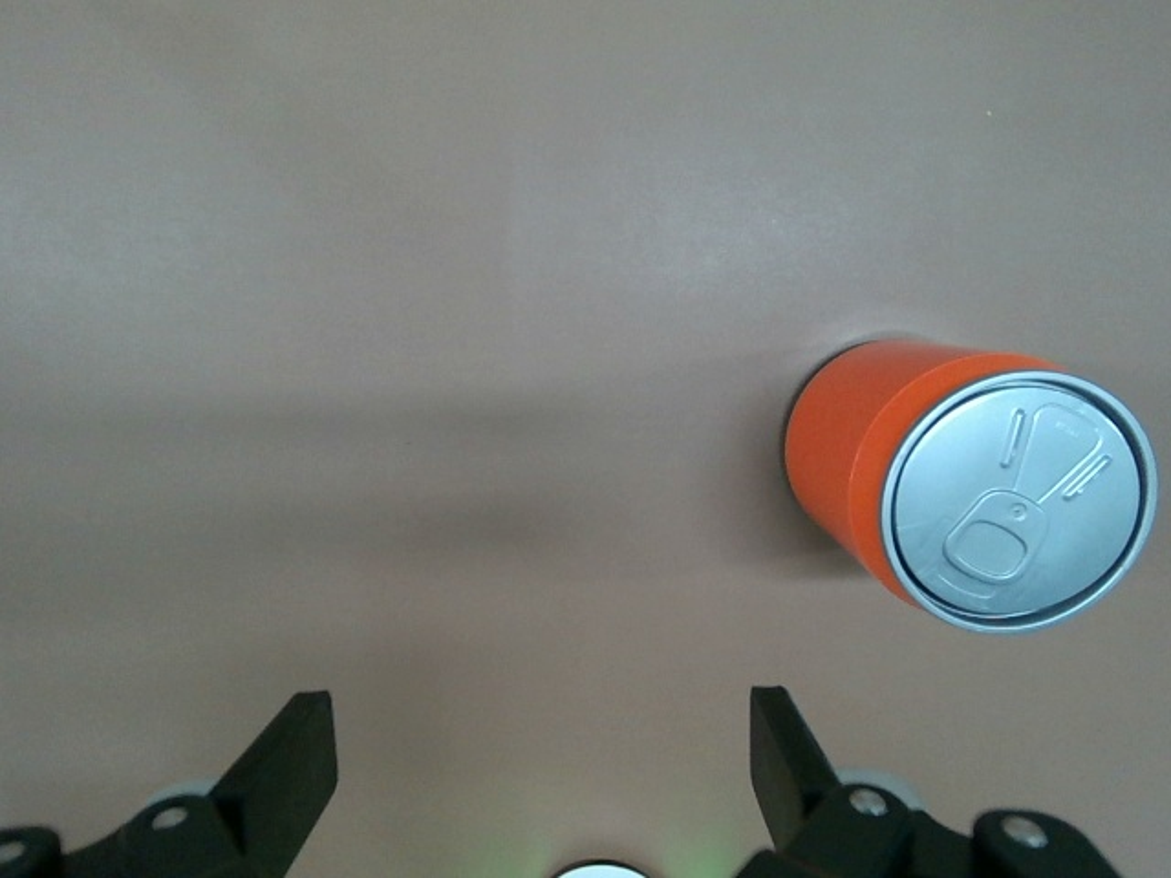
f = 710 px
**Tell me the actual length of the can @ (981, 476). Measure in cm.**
Maybe 25 cm.

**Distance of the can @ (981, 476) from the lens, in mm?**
420 mm, roughly.

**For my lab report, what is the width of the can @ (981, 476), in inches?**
Around 6 in across.

